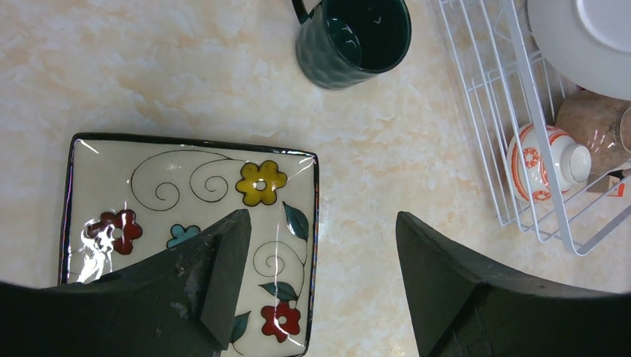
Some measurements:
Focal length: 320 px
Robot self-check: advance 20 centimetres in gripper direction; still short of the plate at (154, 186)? Nope
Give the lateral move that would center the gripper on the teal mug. Right by 3.8 centimetres
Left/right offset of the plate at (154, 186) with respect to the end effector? Left by 14.5 centimetres
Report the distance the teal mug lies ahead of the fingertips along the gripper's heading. About 26.9 centimetres
